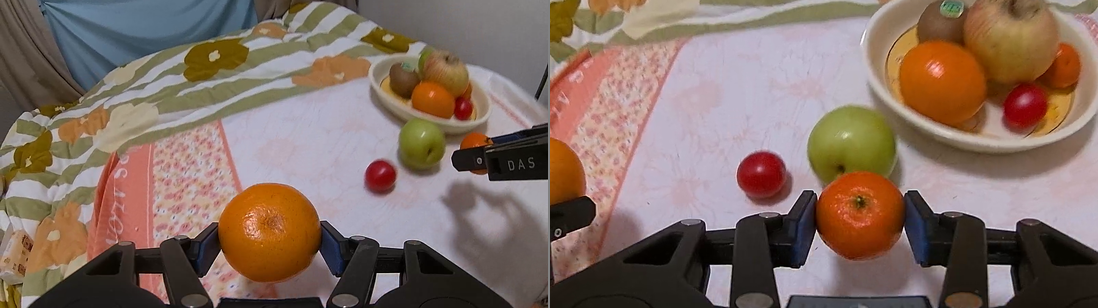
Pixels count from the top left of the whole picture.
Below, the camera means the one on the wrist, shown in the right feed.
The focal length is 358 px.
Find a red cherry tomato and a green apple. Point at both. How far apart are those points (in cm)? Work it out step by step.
Red cherry tomato: at (761, 174), depth ≈ 21.9 cm
Green apple: at (851, 141), depth ≈ 20.2 cm
Difference across the image ≈ 6.2 cm
Depth difference = 21.9 - 20.2 = 1.7 cm
Total distance = sqrt(difference across the image^2 + depth difference^2) = sqrt(6.2^2 + 1.7^2) = 6.4 cm
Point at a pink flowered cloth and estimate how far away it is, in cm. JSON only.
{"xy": [996, 188], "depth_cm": 21.9}
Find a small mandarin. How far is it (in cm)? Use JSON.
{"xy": [859, 213], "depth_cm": 12.1}
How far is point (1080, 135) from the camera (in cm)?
23.7
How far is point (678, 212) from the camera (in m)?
0.228
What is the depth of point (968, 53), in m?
0.230
